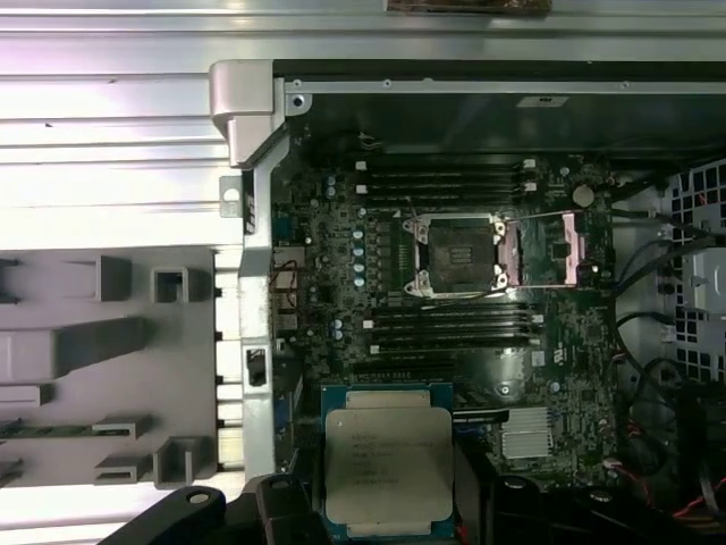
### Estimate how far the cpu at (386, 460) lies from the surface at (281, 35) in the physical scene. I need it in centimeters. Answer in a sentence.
The distance separating the surface at (281, 35) and the cpu at (386, 460) is roughly 40.0 cm.

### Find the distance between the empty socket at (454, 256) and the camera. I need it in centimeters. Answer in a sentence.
The distance between the camera and the empty socket at (454, 256) comes out to 39.9 cm.

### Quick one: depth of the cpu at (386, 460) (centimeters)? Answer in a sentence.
The distance from the camera to the cpu at (386, 460) is 14.4 cm.

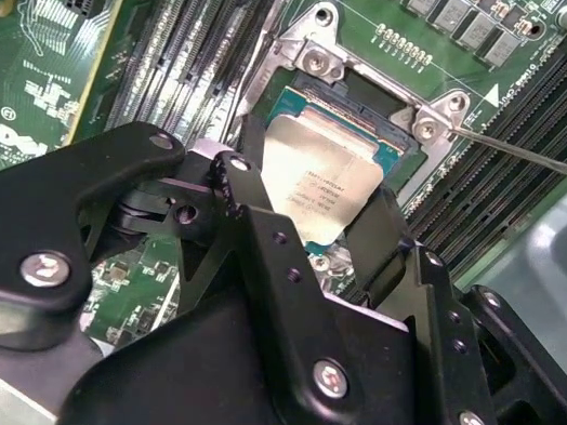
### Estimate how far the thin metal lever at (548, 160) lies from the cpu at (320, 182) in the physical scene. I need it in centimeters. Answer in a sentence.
The distance separating the cpu at (320, 182) and the thin metal lever at (548, 160) is roughly 6.7 cm.

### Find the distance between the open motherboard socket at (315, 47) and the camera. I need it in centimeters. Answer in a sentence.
The distance between the camera and the open motherboard socket at (315, 47) comes out to 13.7 cm.

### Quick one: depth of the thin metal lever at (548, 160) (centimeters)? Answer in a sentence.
The distance from the camera to the thin metal lever at (548, 160) is 11.1 cm.

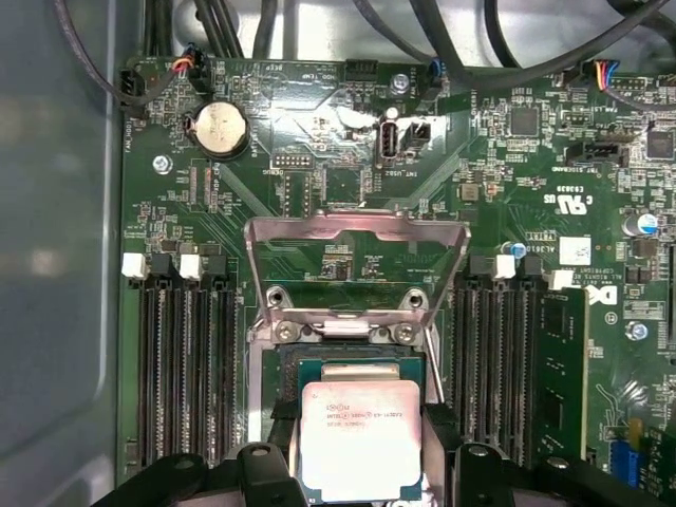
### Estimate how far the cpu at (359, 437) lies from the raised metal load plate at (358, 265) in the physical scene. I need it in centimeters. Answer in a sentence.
The distance separating the raised metal load plate at (358, 265) and the cpu at (359, 437) is roughly 6.5 cm.

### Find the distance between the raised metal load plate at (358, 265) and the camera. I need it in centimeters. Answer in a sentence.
The distance between the camera and the raised metal load plate at (358, 265) comes out to 17.0 cm.

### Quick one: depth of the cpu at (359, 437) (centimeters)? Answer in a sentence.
The distance from the camera to the cpu at (359, 437) is 14.3 cm.

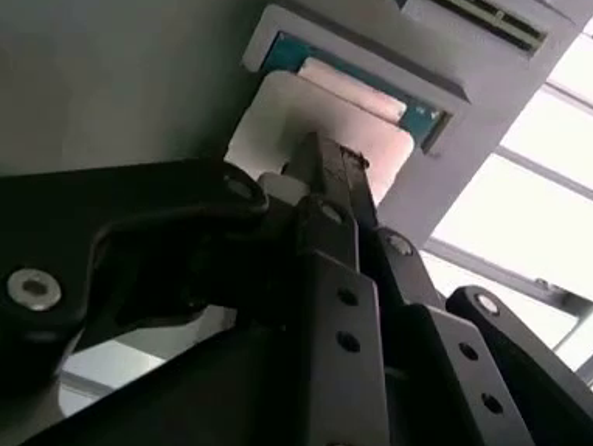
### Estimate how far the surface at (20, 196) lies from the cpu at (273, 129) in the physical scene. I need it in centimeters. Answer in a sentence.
The distance separating the cpu at (273, 129) and the surface at (20, 196) is roughly 8.3 cm.

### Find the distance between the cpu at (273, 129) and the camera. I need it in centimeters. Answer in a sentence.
The distance between the camera and the cpu at (273, 129) comes out to 15.7 cm.

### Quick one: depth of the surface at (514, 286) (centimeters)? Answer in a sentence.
The distance from the camera to the surface at (514, 286) is 20.9 cm.

